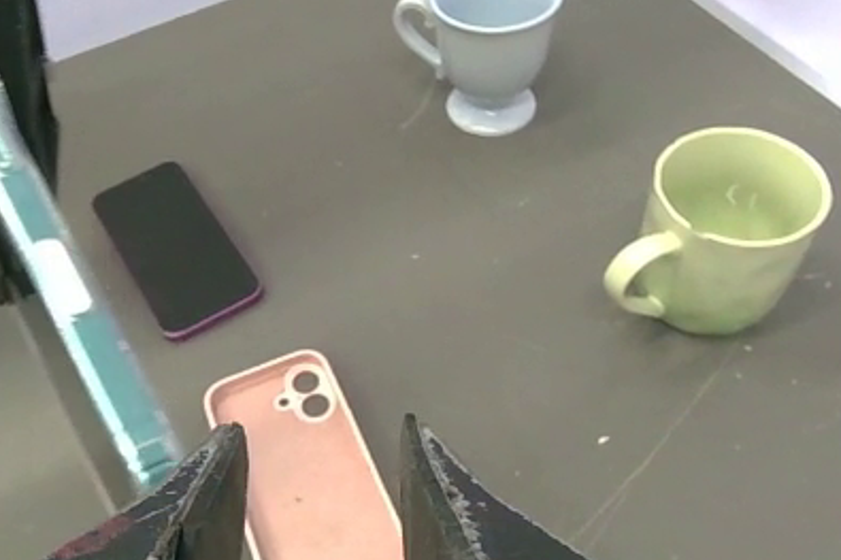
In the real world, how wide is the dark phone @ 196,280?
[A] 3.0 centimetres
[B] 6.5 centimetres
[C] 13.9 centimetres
B
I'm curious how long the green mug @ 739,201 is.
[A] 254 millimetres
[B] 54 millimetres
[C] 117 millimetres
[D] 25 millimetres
C
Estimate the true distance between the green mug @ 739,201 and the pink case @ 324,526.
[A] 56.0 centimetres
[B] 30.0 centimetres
B
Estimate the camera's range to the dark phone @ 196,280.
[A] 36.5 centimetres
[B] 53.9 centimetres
B
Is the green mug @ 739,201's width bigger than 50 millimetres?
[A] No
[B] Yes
B
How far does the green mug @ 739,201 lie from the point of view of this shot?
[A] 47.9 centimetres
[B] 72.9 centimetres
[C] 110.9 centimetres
A
